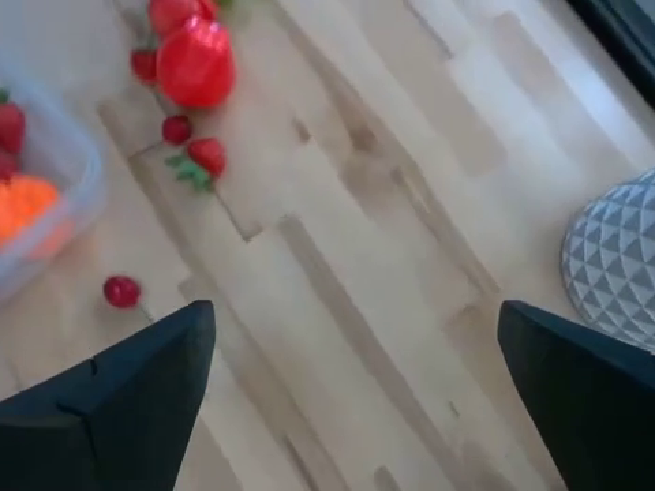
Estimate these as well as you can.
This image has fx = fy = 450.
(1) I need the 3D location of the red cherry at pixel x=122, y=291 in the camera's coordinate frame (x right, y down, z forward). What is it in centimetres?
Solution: -13.8, 3.2, 29.6
